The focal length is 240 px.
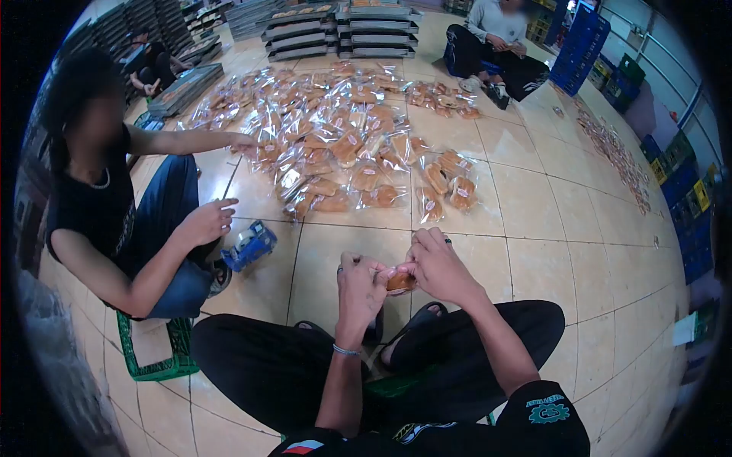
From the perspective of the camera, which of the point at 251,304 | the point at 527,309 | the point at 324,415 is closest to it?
the point at 324,415

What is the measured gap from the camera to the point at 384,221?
85.3 centimetres

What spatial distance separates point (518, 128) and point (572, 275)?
95.1 centimetres

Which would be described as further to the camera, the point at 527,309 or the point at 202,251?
the point at 202,251

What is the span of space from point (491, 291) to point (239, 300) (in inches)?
35.17

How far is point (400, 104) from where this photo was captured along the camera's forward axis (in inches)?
44.33

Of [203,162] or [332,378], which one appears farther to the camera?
[203,162]

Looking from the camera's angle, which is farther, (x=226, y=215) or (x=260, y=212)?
(x=260, y=212)

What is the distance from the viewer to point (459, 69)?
133.3 centimetres

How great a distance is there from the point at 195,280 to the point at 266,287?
340 mm

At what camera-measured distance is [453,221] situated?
84.5 centimetres

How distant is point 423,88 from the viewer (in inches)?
47.27

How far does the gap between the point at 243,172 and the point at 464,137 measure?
3.563 ft

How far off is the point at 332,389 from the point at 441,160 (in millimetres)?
921

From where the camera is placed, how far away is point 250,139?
0.80m

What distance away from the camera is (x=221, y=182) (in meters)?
0.93

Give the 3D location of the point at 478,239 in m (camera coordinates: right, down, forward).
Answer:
(0.406, 0.056, 0.836)

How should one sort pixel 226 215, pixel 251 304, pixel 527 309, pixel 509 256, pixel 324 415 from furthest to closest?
pixel 509 256, pixel 251 304, pixel 226 215, pixel 527 309, pixel 324 415

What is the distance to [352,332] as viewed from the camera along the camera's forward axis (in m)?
0.33

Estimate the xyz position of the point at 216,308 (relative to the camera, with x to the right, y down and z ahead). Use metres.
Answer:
(-0.537, 0.286, 0.632)

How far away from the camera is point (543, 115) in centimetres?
130.8

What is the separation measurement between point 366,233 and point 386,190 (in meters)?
0.18

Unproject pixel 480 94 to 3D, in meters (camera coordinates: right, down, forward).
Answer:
(0.711, -0.867, 1.258)
